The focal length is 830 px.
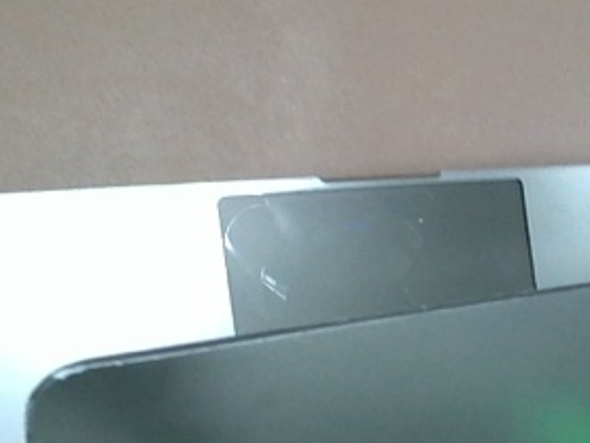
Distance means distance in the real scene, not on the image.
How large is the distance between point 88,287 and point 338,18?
14.5 cm

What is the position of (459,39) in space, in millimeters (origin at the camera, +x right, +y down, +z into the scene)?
(69, -75, 356)

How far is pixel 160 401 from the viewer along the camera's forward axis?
152 millimetres

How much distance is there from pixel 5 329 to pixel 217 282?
0.07 m

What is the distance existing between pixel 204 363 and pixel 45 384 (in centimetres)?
2.8

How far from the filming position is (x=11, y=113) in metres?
0.28

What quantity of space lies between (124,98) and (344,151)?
85 mm

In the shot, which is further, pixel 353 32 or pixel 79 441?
pixel 353 32

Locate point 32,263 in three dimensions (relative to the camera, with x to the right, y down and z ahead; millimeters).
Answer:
(-83, 14, 266)

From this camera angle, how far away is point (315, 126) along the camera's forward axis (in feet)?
1.06

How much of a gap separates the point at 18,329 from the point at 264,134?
0.370ft

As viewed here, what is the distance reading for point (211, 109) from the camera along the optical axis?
1.005 feet

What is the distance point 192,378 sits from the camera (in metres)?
0.15

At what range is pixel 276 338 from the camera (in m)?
0.16

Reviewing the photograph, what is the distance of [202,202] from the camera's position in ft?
0.96

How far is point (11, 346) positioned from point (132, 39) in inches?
4.47

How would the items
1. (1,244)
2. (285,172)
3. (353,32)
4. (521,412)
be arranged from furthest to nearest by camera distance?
1. (353,32)
2. (285,172)
3. (1,244)
4. (521,412)

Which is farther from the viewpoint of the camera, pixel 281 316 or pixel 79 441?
pixel 281 316

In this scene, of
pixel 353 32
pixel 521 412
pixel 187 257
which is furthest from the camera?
pixel 353 32

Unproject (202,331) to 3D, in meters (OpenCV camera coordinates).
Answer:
(-0.032, 0.038, 0.284)

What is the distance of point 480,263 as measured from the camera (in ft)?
1.10

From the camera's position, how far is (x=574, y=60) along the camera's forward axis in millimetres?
380

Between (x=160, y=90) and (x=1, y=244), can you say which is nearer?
(x=1, y=244)
